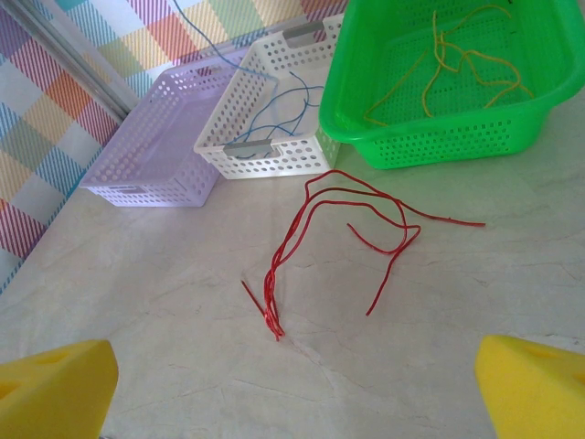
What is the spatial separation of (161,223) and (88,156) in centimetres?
47.5

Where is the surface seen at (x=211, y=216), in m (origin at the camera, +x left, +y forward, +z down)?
(0.121, 0.567, -0.007)

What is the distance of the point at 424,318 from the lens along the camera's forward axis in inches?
13.47

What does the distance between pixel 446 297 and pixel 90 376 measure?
0.330 meters

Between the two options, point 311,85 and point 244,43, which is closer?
point 311,85

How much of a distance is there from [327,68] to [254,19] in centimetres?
18.5

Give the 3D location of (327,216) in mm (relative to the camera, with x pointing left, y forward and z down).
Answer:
(-51, 466, -6)

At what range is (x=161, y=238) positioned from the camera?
0.589 metres

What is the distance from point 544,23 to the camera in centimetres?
40.3

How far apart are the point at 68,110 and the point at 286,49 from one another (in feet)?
1.946

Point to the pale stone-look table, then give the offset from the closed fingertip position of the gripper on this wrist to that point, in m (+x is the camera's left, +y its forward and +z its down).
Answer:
(138, 302), offset (0.221, 0.432, 0.084)

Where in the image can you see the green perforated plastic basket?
(430,146)

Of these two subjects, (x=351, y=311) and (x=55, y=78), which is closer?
(x=351, y=311)

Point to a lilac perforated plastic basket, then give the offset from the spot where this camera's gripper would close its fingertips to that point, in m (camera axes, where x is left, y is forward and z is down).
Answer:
(146,155), offset (0.301, 0.666, -0.172)

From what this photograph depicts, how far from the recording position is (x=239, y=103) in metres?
0.633

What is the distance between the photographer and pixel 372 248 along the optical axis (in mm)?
410

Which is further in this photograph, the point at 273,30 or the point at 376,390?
the point at 273,30

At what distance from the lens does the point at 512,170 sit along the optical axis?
391 mm

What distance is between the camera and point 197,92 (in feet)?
2.669

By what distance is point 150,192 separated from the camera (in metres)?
0.591
